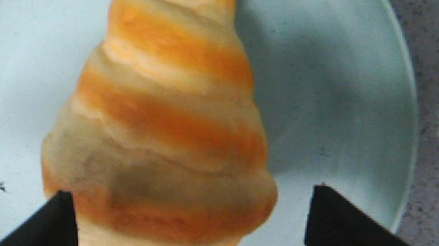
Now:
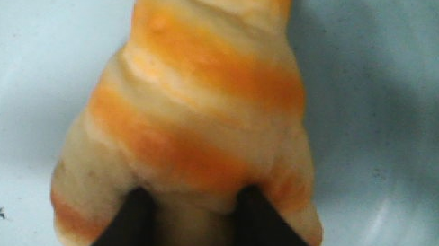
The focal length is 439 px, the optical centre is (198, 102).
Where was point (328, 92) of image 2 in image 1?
[278, 81]
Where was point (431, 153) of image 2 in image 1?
[366, 132]
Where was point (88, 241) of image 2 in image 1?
moved
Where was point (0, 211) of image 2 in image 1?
[1, 185]
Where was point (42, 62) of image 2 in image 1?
[39, 56]
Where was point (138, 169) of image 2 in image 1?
[115, 131]
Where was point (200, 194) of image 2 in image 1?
[165, 154]
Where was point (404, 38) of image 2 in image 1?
[337, 35]
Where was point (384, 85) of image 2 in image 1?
[324, 75]
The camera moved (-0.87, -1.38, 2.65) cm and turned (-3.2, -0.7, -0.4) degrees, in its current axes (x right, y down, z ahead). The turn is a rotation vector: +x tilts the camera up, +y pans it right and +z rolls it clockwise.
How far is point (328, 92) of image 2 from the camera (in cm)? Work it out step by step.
Match in image 1: (278, 81)
Lens distortion: small
Without the rotation = (278, 81) rotated by (3.2, 0.7, 0.4) degrees = (284, 57)
Parallax in x = 284 - 328 = -44 px
Pixels from centre = 284 - 198 = 86 px
Depth = (focal length * move right - pixels from centre * move ahead) / parallax = (439 * (-0.87) - 86 * 2.65) / (-44) = (-381.93 - 227.9) / (-44) = -609.83 / (-44) = 13.9 cm
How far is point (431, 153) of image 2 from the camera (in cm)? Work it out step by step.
Match in image 1: (366, 132)
Lens distortion: small
Without the rotation = (366, 132) rotated by (3.2, 0.7, 0.4) degrees = (372, 109)
Parallax in x = 372 - 431 = -59 px
Pixels from centre = 372 - 198 = 174 px
Depth = (focal length * move right - pixels from centre * move ahead) / parallax = (439 * (-0.87) - 174 * 2.65) / (-59) = (-381.93 - 461.1) / (-59) = -843.03 / (-59) = 14.3 cm
